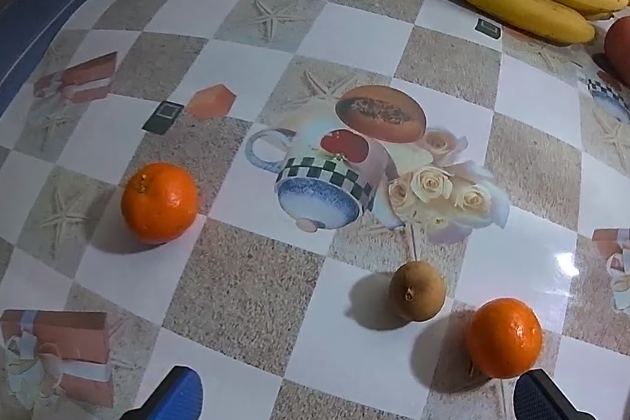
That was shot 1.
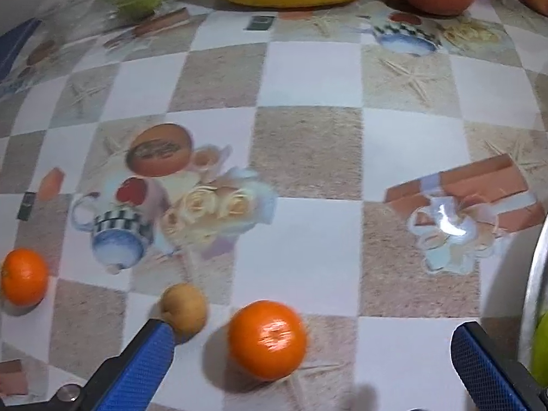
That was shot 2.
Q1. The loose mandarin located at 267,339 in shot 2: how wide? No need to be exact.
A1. ~4 cm.

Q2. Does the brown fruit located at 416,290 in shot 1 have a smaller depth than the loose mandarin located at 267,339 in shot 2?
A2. No.

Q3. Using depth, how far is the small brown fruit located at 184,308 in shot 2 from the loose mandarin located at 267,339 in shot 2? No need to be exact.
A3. ~5 cm.

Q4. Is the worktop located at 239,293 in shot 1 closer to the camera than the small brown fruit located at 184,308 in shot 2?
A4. No.

